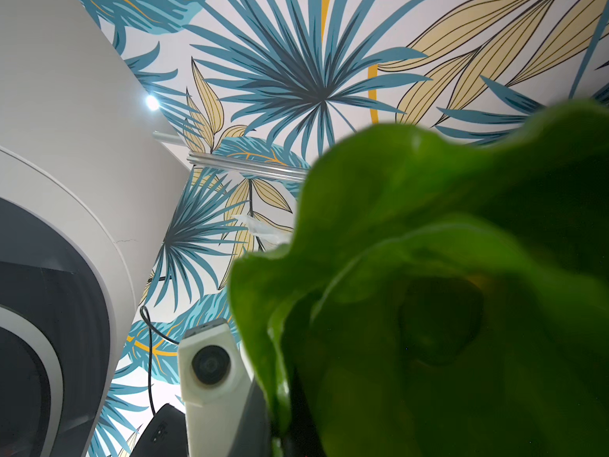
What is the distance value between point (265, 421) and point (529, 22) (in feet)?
1.69

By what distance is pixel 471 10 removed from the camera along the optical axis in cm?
37.0

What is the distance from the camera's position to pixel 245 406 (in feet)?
0.24

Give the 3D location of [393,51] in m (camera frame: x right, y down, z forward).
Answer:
(0.140, -0.267, 0.442)

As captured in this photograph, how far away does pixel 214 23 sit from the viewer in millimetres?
457

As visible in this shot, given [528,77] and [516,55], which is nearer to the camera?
[516,55]

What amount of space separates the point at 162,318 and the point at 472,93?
903 millimetres

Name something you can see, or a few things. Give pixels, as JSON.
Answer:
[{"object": "chinese cabbage", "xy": [454, 297]}]

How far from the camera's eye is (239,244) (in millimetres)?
818

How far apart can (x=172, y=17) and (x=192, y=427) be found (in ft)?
1.97

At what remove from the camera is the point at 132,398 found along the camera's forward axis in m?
0.71

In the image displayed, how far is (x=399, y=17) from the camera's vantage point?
0.39 metres

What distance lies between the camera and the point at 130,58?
22.69 inches

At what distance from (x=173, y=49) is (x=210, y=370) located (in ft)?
2.03

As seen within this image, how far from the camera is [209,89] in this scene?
1.999 feet

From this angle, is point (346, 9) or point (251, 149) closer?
point (346, 9)

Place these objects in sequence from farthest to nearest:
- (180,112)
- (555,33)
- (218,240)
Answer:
(218,240) → (180,112) → (555,33)

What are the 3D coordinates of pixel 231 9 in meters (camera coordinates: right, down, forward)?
(-0.125, -0.346, 0.428)
